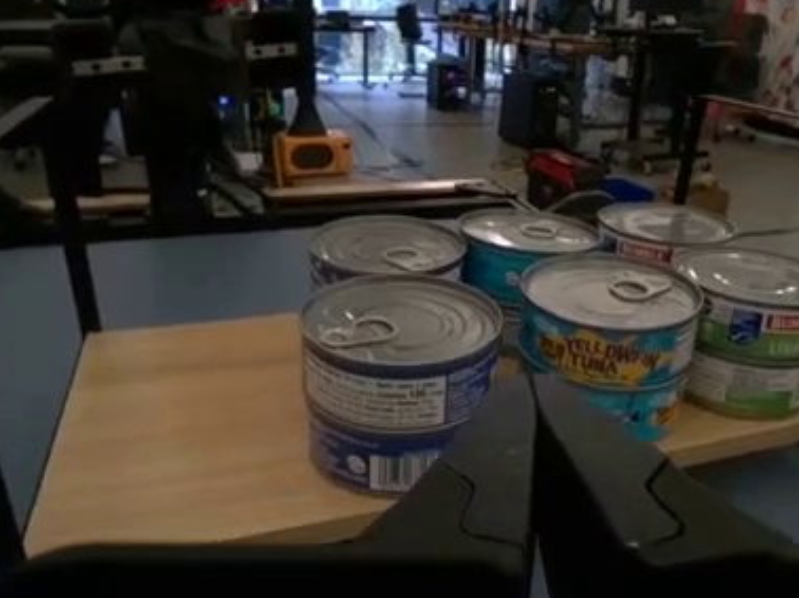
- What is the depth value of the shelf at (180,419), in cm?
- Roughly 32.0cm
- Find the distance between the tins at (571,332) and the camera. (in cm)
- Roughly 29.6cm
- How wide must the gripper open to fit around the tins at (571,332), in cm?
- Roughly 7.3cm
